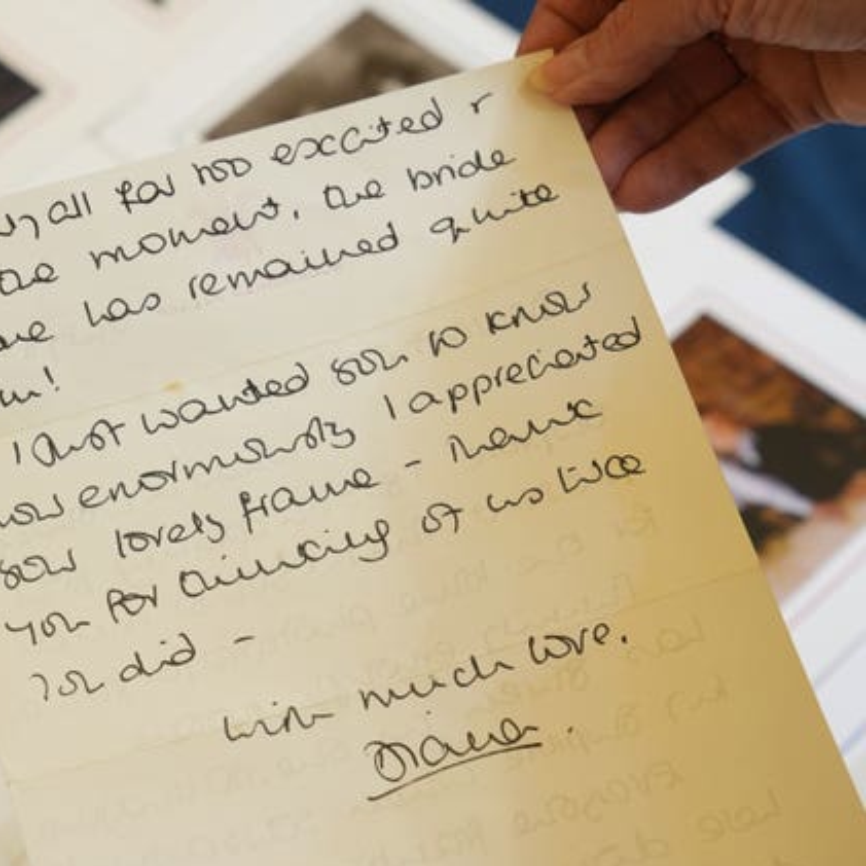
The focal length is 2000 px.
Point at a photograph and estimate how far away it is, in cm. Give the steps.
Position in the image: (338, 75)
Endpoints: (206, 134), (420, 46)
Apparent size = √((420 − 206)² + (134 − 46)²) = 231 px
True size ≈ 7.0 cm
Distance = focal length × true size ÷ apparent size = 2000 × 7.0 ÷ 231 = 60.6 cm
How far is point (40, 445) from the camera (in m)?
0.403
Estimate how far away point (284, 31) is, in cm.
61.3
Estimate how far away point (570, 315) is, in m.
0.410
